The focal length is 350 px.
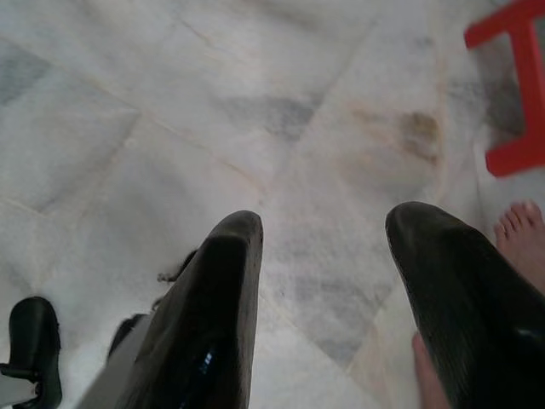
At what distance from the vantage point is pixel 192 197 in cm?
63.7

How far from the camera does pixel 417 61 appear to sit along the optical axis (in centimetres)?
74.9

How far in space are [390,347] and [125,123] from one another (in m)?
0.66

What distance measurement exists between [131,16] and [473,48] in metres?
0.74

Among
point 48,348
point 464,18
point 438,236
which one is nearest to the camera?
point 438,236

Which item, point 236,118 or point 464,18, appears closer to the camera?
point 236,118

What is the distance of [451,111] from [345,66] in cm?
25.9

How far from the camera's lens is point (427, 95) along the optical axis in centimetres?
74.4

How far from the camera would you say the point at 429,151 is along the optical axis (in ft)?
2.40

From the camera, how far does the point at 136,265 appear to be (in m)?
0.61

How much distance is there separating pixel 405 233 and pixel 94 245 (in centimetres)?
62.7

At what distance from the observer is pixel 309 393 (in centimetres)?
64.8

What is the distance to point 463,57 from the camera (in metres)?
0.78

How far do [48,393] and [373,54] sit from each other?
87.0 centimetres

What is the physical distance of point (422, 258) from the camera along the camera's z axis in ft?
0.25

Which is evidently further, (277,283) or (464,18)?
(464,18)

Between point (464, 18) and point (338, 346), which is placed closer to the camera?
point (338, 346)

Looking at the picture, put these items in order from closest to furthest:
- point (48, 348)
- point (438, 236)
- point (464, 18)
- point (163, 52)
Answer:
point (438, 236) → point (48, 348) → point (163, 52) → point (464, 18)

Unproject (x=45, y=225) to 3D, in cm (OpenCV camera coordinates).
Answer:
(-39.7, 3.9, 59.4)

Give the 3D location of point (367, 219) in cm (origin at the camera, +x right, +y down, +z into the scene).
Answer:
(18.7, 3.3, 68.9)

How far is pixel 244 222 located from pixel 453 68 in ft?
2.79

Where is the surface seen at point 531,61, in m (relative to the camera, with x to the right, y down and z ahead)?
(0.495, -0.272, 0.662)

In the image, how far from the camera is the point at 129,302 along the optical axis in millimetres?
607
